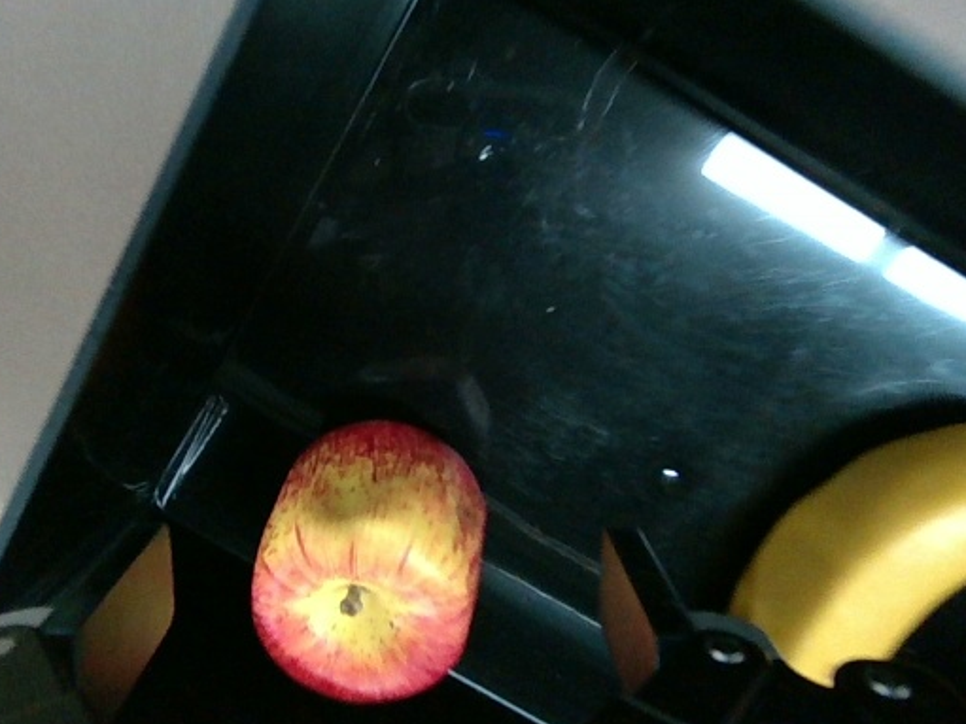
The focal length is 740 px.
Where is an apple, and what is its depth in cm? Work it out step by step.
Position in the image: (369, 560)
Endpoints: (340, 699), (399, 424)
Size in the image = √((399 - 340)² + (699 - 424)²) = 281 px
Real size ≈ 7.8 cm
Depth = focal length × real size / size in the image = 740 × 7.8 / 281 = 20.5 cm
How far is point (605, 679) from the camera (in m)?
0.270
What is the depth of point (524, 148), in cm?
22.6
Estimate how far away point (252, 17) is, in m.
0.124
